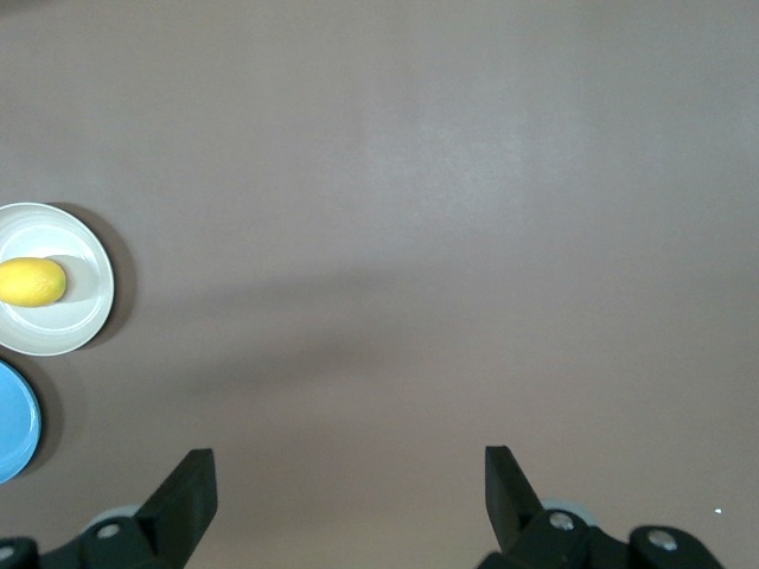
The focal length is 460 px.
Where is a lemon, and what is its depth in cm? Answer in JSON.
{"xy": [30, 281], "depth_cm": 53.7}
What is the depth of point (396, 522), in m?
0.64
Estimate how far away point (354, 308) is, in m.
0.60
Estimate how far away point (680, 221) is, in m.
0.58
